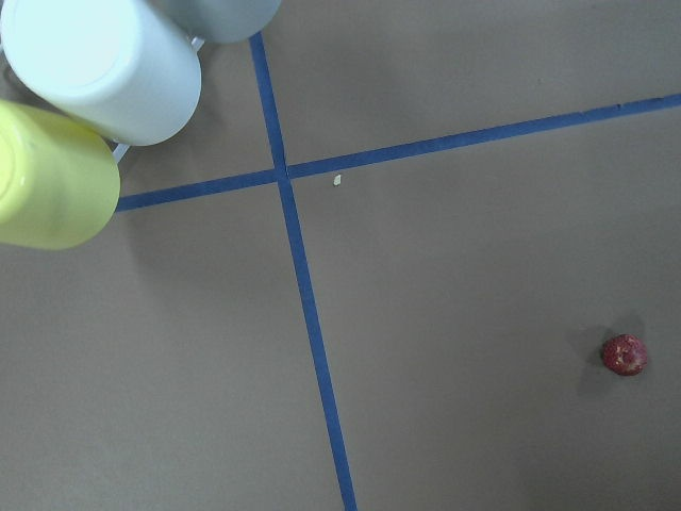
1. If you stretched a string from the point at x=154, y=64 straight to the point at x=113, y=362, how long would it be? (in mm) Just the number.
228
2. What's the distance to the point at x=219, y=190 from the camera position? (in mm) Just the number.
365
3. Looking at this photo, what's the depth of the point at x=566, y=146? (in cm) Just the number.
38.3
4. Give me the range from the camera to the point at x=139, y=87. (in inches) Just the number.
9.0
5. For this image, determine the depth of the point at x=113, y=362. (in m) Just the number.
0.362
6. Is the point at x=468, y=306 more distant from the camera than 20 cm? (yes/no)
yes
